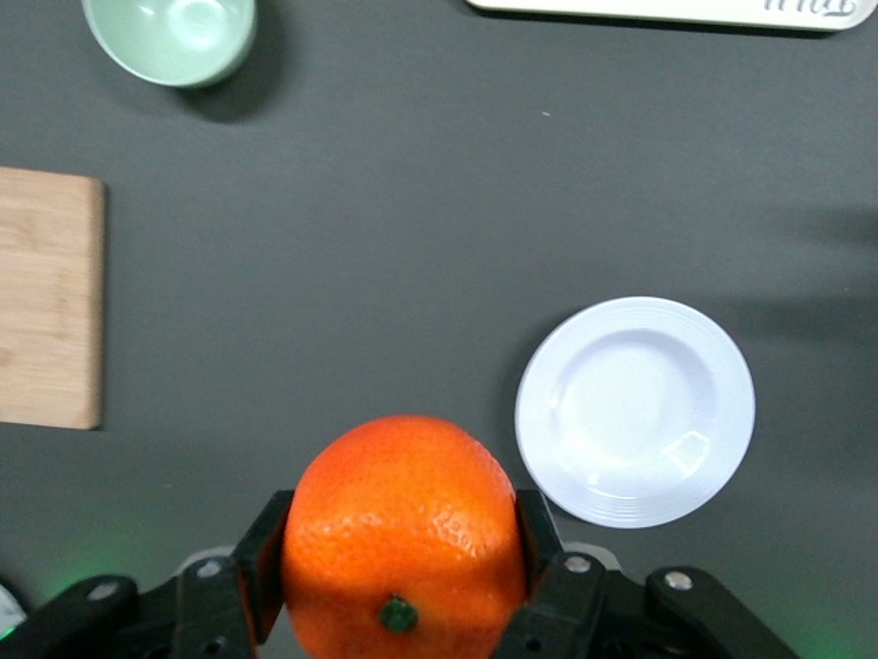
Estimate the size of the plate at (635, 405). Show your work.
Real size ≈ 22.2 cm
Opposite edges: (516, 412), (753, 412)
Size in pixels = 753 − 516 = 237 px
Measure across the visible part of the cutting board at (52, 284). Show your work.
Real size ≈ 23.9 cm
Opposite edges: (52, 173), (52, 426)
Size in pixels = 426 − 173 = 253 px
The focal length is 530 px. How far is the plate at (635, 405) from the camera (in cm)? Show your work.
Distance = focal length × real size / size in pixels = 530 × 22.2 / 237 = 49.6 cm
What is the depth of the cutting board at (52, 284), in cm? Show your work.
Distance = focal length × real size / size in pixels = 530 × 23.9 / 253 = 50.1 cm
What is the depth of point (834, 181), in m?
0.499
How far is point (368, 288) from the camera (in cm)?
51.0
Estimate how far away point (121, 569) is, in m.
0.543
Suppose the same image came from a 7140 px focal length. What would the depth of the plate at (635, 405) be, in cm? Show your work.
Distance = focal length × real size / size in pixels = 7140 × 22.2 / 237 = 668.8 cm
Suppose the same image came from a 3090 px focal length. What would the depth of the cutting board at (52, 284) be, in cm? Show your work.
Distance = focal length × real size / size in pixels = 3090 × 23.9 / 253 = 291.9 cm
